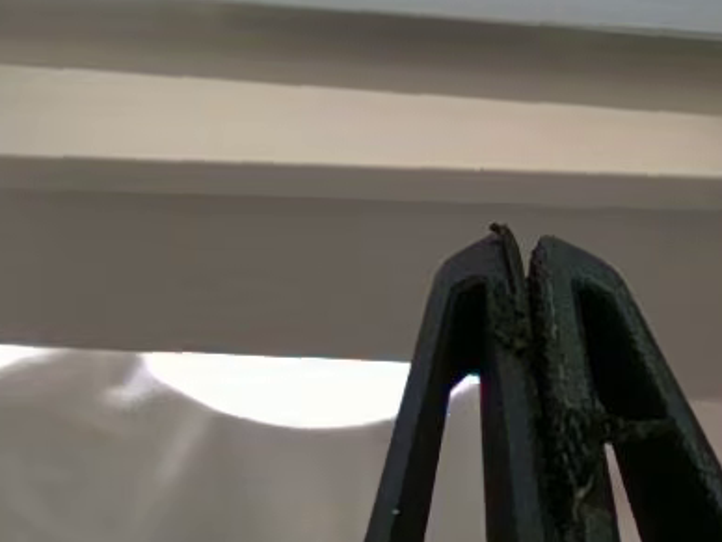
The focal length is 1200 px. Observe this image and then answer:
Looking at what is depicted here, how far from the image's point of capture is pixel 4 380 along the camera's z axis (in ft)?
2.277

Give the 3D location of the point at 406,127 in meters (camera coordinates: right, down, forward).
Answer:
(0.016, -0.048, 0.420)

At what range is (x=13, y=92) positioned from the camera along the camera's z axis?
17.47 inches

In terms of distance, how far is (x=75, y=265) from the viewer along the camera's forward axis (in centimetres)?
44.9

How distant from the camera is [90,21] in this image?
47.5 cm

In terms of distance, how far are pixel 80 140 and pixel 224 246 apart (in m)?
0.060

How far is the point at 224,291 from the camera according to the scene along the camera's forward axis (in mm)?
451

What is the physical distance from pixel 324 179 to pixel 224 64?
2.82 inches

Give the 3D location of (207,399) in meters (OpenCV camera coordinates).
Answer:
(-0.081, 0.070, 0.658)

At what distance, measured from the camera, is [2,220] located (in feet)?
1.434

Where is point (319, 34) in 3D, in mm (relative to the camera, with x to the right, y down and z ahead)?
(-15, -87, 463)

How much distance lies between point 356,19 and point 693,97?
130mm

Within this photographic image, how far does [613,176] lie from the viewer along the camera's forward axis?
0.398m

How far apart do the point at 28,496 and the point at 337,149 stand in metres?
0.408

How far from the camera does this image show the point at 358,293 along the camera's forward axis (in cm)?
44.5

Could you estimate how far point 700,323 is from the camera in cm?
44.0
